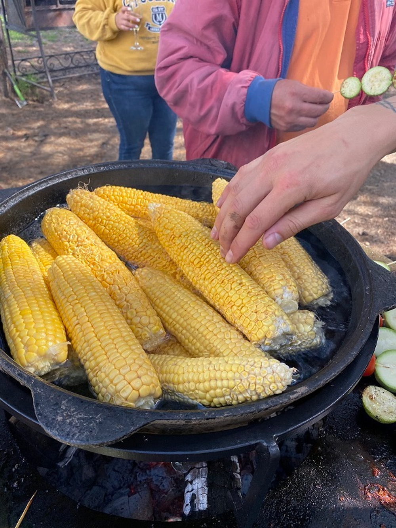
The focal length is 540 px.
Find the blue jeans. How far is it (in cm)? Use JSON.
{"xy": [139, 114], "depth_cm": 254.2}
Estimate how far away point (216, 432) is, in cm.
99.7
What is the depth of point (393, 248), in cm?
275.0
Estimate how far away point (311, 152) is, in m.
0.980
